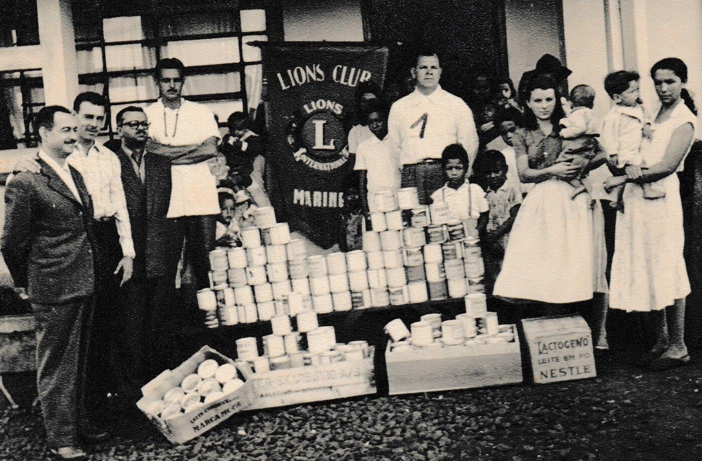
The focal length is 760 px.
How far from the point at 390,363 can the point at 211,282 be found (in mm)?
1707

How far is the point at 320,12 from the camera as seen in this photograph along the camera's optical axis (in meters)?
7.93

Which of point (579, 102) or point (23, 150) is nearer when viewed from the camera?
point (579, 102)

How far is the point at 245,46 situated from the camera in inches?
313

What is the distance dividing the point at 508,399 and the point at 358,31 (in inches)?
174

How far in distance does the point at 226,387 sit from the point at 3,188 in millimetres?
3349

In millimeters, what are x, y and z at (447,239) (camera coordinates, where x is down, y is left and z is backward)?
(73, -753, -5984)

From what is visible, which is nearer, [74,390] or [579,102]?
[74,390]

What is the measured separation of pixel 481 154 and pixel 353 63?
168 cm

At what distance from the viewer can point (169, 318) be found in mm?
5883

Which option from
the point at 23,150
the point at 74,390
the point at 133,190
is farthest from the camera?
the point at 23,150

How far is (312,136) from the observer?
24.3ft

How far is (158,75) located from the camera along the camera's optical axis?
19.8 ft

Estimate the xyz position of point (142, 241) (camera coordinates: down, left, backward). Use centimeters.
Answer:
(9, 159, -584)

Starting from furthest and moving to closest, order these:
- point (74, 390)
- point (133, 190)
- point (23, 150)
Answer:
point (23, 150) > point (133, 190) > point (74, 390)

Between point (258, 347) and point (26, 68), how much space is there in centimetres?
323

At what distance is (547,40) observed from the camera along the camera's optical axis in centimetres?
791

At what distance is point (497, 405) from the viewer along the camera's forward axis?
16.0 ft

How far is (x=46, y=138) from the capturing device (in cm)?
466

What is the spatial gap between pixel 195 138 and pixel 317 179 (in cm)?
160

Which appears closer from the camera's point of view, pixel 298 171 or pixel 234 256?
pixel 234 256

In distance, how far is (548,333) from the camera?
17.1 ft

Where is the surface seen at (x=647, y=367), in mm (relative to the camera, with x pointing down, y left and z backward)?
(949, -2046, -5281)
